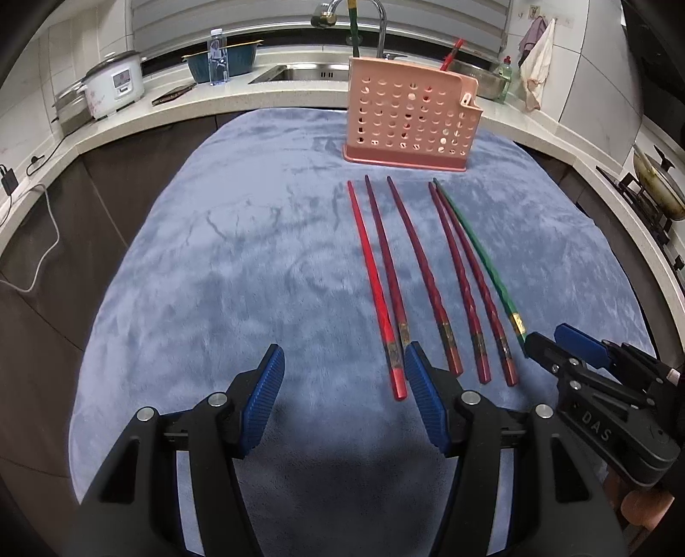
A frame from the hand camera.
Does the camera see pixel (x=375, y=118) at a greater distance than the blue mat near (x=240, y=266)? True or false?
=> true
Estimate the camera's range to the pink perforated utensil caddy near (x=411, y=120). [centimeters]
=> 28.1cm or so.
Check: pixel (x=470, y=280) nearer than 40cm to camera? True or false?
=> true
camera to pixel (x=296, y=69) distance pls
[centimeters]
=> Around 74.6cm.
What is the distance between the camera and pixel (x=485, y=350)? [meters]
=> Approximately 0.169m.
